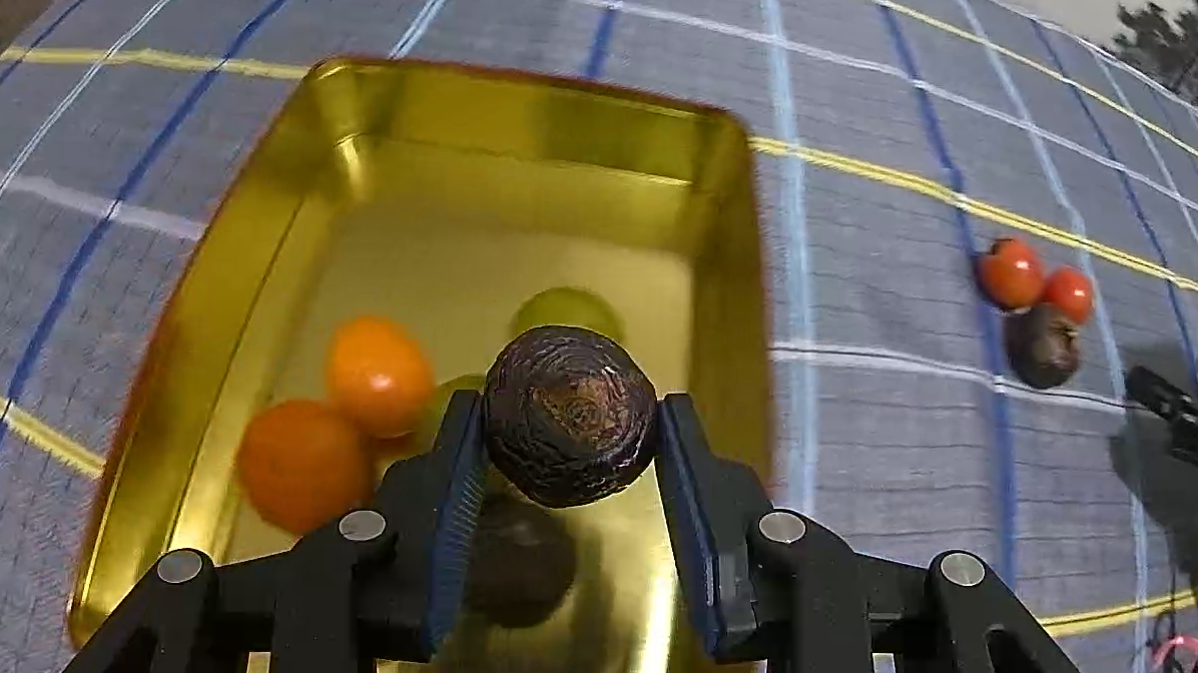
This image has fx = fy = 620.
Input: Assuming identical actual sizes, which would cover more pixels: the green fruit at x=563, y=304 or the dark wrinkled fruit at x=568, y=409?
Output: The dark wrinkled fruit.
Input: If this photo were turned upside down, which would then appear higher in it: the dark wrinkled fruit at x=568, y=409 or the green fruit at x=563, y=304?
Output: The dark wrinkled fruit.
